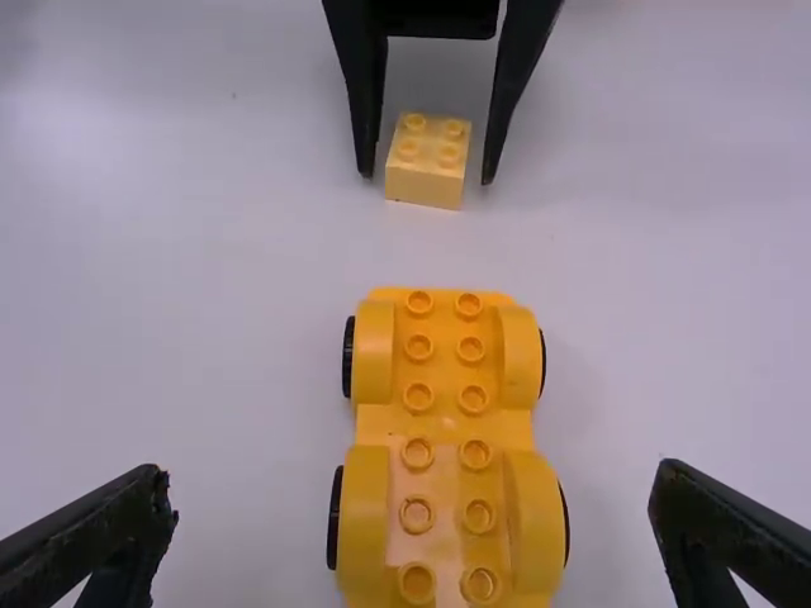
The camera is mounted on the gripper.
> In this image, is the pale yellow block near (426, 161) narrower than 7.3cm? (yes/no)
yes
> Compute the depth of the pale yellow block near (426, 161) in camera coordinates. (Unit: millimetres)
It's roughly 202mm from the lens.
